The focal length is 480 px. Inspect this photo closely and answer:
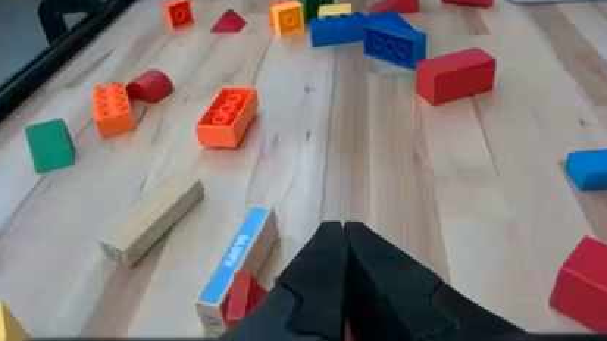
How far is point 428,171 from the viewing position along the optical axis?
341 millimetres

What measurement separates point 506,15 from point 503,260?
385mm

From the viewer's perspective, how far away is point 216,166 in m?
0.369

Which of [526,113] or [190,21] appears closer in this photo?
[526,113]

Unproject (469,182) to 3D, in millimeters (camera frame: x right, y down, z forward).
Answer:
(113, 9, 327)

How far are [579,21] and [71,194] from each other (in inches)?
21.13

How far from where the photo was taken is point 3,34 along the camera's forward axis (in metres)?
3.449

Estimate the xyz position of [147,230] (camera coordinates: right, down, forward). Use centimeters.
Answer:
(-9.8, 3.8, 29.9)

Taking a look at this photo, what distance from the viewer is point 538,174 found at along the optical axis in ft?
1.073

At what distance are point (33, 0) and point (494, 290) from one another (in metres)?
4.739

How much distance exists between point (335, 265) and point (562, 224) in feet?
0.845

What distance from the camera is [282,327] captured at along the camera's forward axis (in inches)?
2.41

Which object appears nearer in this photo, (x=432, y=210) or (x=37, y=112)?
(x=432, y=210)

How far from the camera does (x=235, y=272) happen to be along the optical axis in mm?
251

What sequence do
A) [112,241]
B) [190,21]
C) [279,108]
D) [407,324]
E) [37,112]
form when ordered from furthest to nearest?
[190,21] > [37,112] > [279,108] > [112,241] > [407,324]

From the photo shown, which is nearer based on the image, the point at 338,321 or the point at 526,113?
the point at 338,321

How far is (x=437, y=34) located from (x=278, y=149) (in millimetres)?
259

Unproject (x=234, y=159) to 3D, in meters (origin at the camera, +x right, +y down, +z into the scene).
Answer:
(-0.055, -0.009, 0.376)

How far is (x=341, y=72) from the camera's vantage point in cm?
47.4

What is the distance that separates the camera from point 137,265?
0.296 meters

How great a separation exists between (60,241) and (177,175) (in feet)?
0.304

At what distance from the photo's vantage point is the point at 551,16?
53.7 centimetres

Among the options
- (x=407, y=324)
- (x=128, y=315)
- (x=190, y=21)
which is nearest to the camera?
(x=407, y=324)
